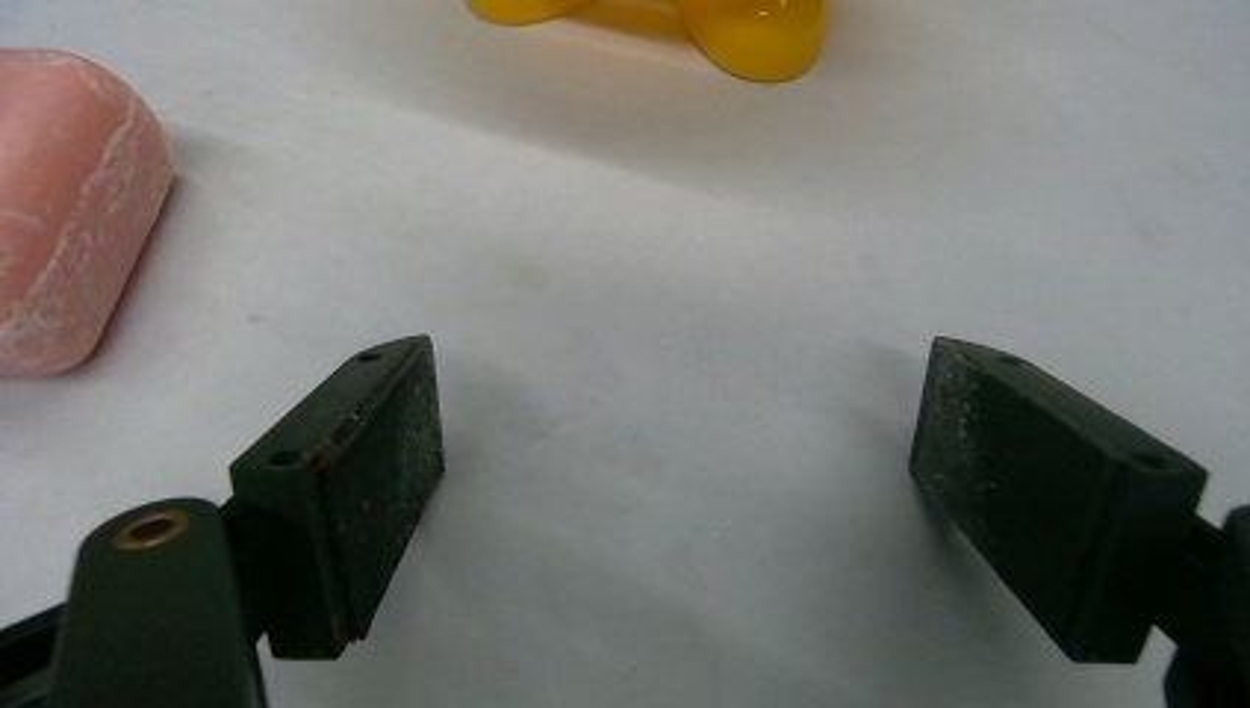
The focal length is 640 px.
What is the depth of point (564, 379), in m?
0.109
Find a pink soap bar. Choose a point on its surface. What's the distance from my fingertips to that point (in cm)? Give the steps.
Where the fingertips would meet: at (674, 403), depth ~ 11.2 cm
Pink soap bar: at (84, 154), depth ~ 10.3 cm
Ahead = object depth - fingertip depth = 10.3 - 11.2 = -0.9 cm
Right of the fingertips ~ -9.6 cm
Down from the fingertips ~ -4.1 cm
Total distance = sqrt(ahead**2 + right**2 + down**2) = sqrt((-0.9)**2 + (-9.6)**2 + (-4.1)**2) = 10.5 cm
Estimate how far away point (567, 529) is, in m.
0.097
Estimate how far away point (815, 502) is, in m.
0.100
